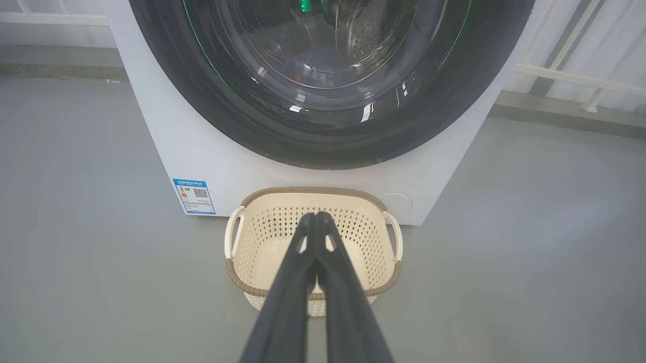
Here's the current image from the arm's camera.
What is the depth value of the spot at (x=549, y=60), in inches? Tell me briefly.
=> Roughly 44.9 inches.
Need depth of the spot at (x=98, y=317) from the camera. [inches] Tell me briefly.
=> About 15.8 inches.
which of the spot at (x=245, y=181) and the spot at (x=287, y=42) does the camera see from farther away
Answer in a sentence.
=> The farther one is the spot at (x=245, y=181).
